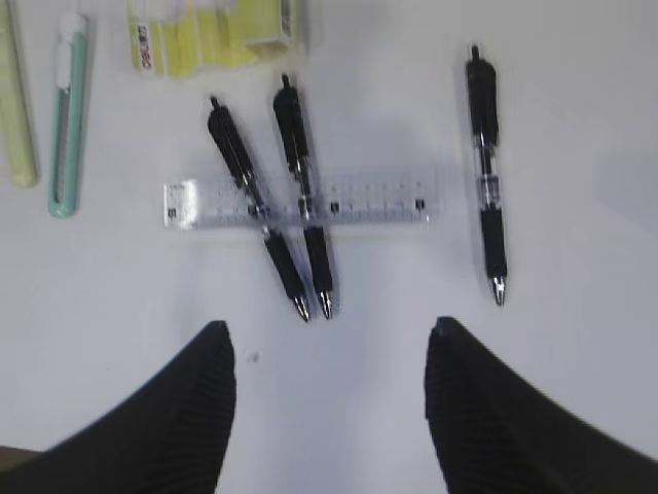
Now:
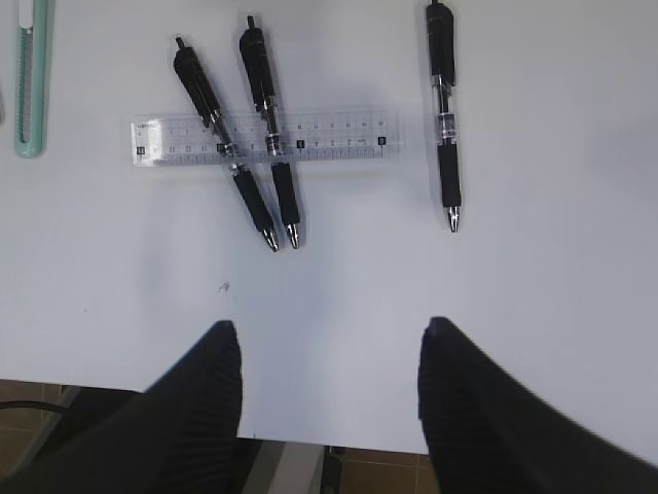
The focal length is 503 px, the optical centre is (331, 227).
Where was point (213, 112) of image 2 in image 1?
[245, 173]
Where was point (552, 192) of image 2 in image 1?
[609, 262]
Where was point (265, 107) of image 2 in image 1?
[299, 168]
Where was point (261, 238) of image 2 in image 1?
[292, 306]
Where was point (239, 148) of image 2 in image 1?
[271, 211]
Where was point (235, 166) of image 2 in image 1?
[267, 229]
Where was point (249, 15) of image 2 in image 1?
[283, 75]
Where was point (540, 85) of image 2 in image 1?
[592, 147]
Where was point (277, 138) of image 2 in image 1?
[310, 200]
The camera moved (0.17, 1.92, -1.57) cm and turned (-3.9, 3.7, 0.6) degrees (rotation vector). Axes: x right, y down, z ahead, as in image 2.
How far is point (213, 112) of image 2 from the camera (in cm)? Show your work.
In image 1: (245, 173)
Lens distortion: small
Without the rotation = (245, 173) rotated by (3.9, -3.7, -0.6) degrees = (209, 138)
Shift in y = 138 - 112 = 26 px
Pixels from centre = 138 - 227 = -89 px
Depth = (focal length * move down - pixels from centre * move ahead) / shift = (503 * 1.92 - (-89) * (-1.57)) / 26 = (965.76 - 139.73) / 26 = 826.03 / 26 = 31.8 cm
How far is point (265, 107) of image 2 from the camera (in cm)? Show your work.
In image 1: (299, 168)
Lens distortion: small
Without the rotation = (299, 168) rotated by (3.9, -3.7, -0.6) degrees = (265, 133)
Shift in y = 133 - 107 = 26 px
Pixels from centre = 133 - 227 = -94 px
Depth = (focal length * move down - pixels from centre * move ahead) / shift = (503 * 1.92 - (-94) * (-1.57)) / 26 = (965.76 - 147.58) / 26 = 818.18 / 26 = 31.5 cm
